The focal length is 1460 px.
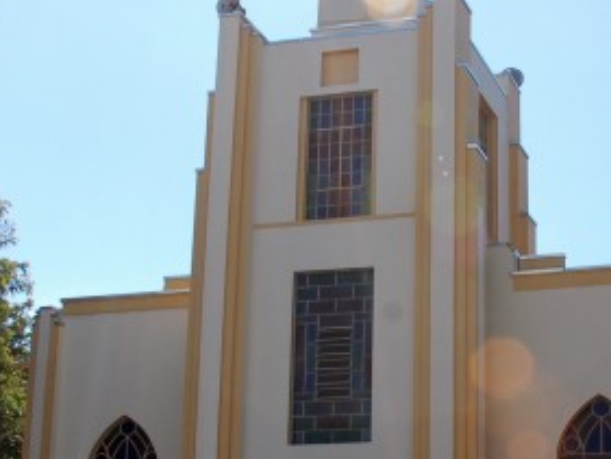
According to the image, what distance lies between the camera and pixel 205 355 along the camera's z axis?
66.5ft

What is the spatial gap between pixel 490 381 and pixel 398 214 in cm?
262

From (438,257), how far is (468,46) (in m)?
3.59

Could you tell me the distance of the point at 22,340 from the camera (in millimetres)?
30664

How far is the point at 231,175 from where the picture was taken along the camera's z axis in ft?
69.3

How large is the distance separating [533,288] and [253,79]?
205 inches

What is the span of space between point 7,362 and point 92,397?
6.48 meters

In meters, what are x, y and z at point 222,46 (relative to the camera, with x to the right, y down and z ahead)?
(-1.21, -2.69, 21.68)

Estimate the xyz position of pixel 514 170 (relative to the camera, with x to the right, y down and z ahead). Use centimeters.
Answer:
(332, -94, 2321)

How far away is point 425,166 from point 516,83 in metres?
4.48

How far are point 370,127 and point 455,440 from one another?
4.85 meters

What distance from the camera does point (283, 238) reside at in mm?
20677

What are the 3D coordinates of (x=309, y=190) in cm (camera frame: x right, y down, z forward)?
(7, -56, 2104)

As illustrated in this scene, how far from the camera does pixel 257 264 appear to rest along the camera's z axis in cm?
2066

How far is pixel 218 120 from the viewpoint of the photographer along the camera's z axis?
21.4 metres

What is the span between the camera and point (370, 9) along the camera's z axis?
74.0 ft

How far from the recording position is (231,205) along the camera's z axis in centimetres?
2092

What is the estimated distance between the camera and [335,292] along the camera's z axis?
20277 millimetres
